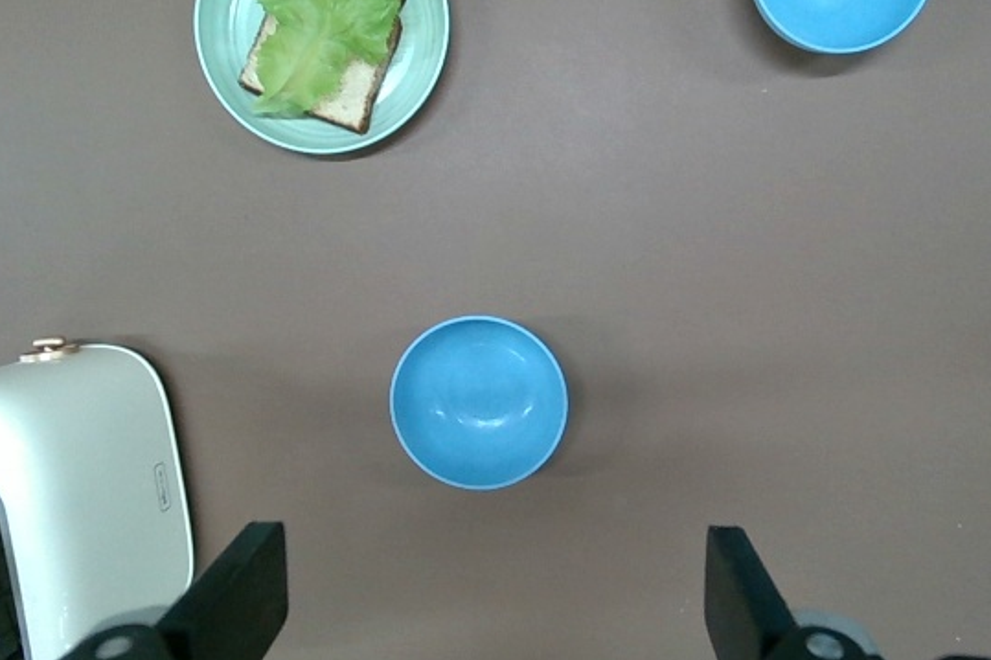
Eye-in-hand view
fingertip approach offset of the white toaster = 11.2in
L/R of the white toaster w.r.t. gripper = left
